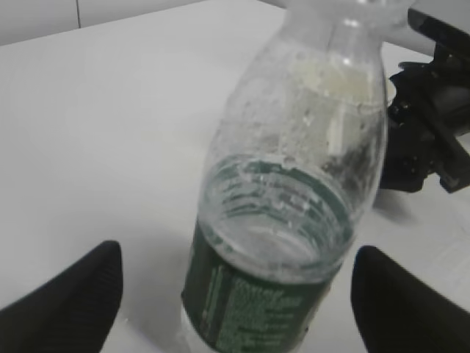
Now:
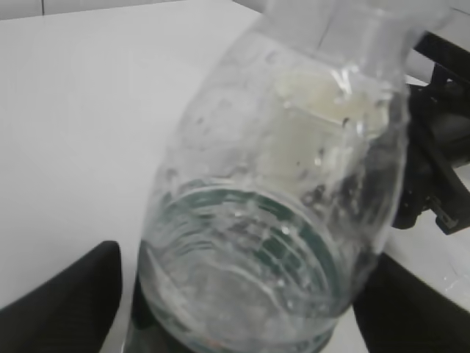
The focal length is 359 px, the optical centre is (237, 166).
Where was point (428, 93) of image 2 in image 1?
[430, 69]
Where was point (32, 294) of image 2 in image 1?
on the gripper
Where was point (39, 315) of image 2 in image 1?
on the gripper
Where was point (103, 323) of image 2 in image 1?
on the gripper
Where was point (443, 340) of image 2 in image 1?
on the gripper
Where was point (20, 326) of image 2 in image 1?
on the gripper
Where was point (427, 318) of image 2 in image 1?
on the gripper
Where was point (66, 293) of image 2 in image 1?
on the gripper
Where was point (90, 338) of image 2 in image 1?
on the gripper
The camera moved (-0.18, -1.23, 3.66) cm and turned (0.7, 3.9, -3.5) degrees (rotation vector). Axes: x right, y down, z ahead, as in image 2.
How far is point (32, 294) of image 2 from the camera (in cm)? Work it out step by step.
Match in image 1: it moves with the camera, so can't triangulate
Depth ≈ 8.3 cm
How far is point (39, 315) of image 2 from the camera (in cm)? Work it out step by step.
Match in image 1: it moves with the camera, so can't triangulate
Depth ≈ 7.5 cm
